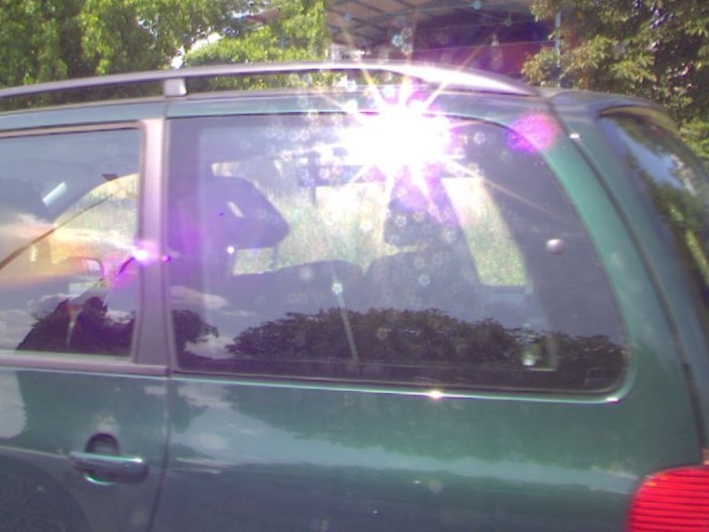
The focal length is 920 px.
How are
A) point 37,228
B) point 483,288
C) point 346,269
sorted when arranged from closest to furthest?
point 346,269 → point 37,228 → point 483,288

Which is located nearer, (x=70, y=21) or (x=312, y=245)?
(x=312, y=245)

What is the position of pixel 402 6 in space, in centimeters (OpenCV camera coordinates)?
(254, -1345, 4877)

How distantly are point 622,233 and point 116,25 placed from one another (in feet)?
61.4

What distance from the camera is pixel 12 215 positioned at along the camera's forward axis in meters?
2.49

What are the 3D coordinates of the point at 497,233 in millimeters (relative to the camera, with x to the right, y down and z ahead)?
(261, -59, 1729)

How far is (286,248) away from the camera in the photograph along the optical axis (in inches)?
79.4

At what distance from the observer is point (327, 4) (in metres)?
16.9

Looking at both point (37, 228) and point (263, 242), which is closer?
point (263, 242)

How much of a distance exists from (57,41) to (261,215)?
60.1 feet

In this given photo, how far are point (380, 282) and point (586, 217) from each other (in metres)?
1.20

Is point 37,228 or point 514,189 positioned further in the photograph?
point 37,228

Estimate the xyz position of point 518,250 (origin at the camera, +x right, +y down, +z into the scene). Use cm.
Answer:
(30, -3, 173)

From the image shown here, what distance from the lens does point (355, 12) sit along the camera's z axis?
44.8 m

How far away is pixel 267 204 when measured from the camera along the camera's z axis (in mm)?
2059

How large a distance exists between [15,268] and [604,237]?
1.75 metres

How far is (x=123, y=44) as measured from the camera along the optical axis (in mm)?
22056

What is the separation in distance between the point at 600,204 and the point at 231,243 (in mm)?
800

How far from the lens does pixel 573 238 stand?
5.10 ft

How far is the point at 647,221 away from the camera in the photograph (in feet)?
5.10

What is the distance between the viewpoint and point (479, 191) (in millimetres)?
1673

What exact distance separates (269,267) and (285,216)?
1.09 feet

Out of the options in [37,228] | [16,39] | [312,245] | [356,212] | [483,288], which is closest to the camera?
[356,212]
